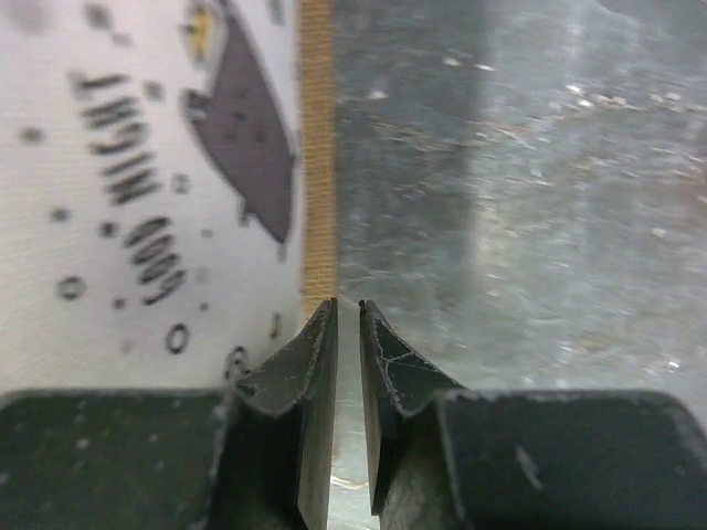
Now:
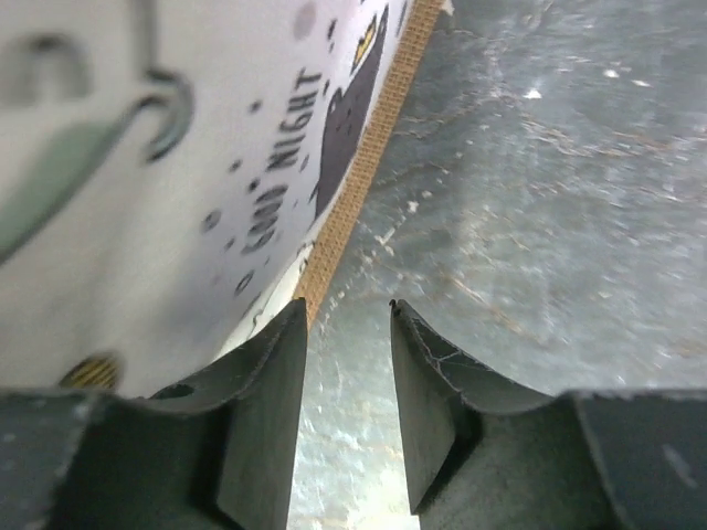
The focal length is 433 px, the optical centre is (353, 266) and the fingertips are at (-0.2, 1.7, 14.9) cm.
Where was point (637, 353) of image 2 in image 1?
[540, 351]
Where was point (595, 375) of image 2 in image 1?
[499, 378]
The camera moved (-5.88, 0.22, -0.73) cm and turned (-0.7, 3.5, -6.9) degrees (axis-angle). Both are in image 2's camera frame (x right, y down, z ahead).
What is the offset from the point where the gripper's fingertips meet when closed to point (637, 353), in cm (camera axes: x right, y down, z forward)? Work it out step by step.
Match in image 1: (540, 351)
Lens distortion: small
Without the rotation = (540, 351) rotated by (0.7, -3.5, 6.9) degrees = (498, 363)
Parallax in x = 498 - 637 = -139 px
Pixels from centre = 498 - 353 = 145 px
Depth = (focal length · move right - pixels from centre · move ahead) / parallax = (433 · (-5.88) - 145 · (-0.73)) / (-139) = (-2546.04 - (-105.85)) / (-139) = -2440.19 / (-139) = 17.6 cm
Right of the camera ≈ 11.7 cm
Down from the camera ≈ 3.6 cm
Offset = (right, down, depth) - fingertips = (11.7, 3.6, 17.6) - (-0.2, 1.7, 14.9) = (11.9, 1.9, 2.7) cm
Would closing now pinch that exact spot? no
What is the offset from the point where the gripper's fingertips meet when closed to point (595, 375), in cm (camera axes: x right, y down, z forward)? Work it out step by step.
Match in image 1: (499, 378)
Lens distortion: small
Without the rotation = (499, 378) rotated by (0.7, -3.5, 6.9) degrees = (456, 385)
Parallax in x = 456 - 595 = -139 px
Pixels from centre = 456 - 353 = 103 px
Depth = (focal length · move right - pixels from centre · move ahead) / parallax = (433 · (-5.88) - 103 · (-0.73)) / (-139) = (-2546.04 - (-75.19)) / (-139) = -2470.85 / (-139) = 17.8 cm
Right of the camera ≈ 10.1 cm
Down from the camera ≈ 4.6 cm
Offset = (right, down, depth) - fingertips = (10.1, 4.6, 17.8) - (-0.2, 1.7, 14.9) = (10.3, 2.9, 2.9) cm
Would closing now pinch that exact spot? no
